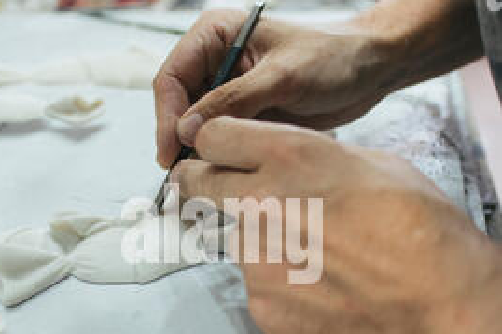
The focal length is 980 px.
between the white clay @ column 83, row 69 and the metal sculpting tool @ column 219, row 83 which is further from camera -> The white clay
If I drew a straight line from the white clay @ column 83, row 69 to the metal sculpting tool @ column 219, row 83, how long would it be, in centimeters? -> 16.6 centimeters
